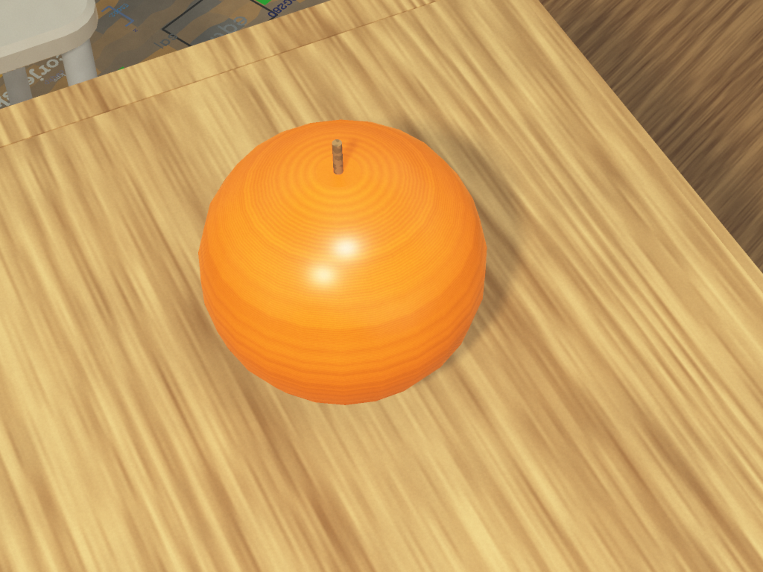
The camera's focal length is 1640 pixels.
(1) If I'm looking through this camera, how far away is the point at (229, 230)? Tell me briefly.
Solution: The point at (229, 230) is at a depth of 41.4 centimetres.
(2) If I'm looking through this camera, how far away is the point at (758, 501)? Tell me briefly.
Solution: The point at (758, 501) is at a depth of 43.1 centimetres.
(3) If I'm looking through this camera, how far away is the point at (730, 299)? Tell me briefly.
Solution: The point at (730, 299) is at a depth of 47.4 centimetres.
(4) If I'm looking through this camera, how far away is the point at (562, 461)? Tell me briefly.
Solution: The point at (562, 461) is at a depth of 43.9 centimetres.
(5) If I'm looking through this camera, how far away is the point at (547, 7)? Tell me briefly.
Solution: The point at (547, 7) is at a depth of 89.5 centimetres.
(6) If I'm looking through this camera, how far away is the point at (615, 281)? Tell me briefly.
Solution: The point at (615, 281) is at a depth of 47.8 centimetres.
